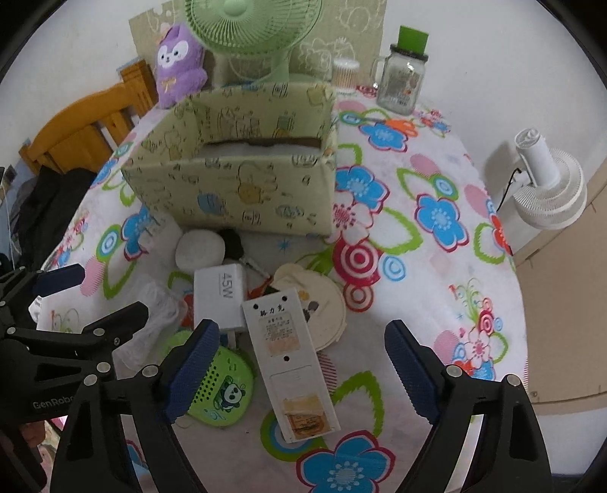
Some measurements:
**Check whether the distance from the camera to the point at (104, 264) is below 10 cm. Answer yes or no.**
no

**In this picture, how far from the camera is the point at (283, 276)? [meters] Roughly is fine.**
0.21 m

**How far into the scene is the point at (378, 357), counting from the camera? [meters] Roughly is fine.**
0.18 m

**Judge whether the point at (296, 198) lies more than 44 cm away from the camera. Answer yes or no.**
no

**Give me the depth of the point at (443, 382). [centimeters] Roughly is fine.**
6 cm

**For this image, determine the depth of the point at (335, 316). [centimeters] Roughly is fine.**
19 cm

